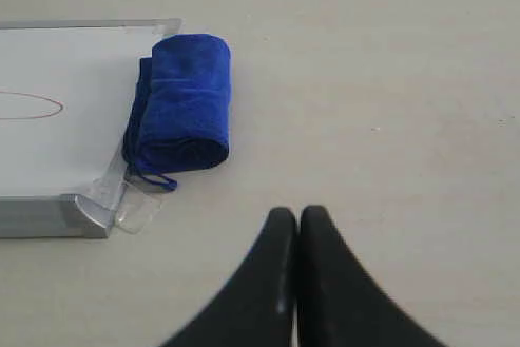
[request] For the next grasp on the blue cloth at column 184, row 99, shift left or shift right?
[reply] left
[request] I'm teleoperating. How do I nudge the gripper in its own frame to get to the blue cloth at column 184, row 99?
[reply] 8.8 cm left, then 6.4 cm down, then 27.7 cm forward
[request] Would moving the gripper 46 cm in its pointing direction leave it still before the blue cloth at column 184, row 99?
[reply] nope
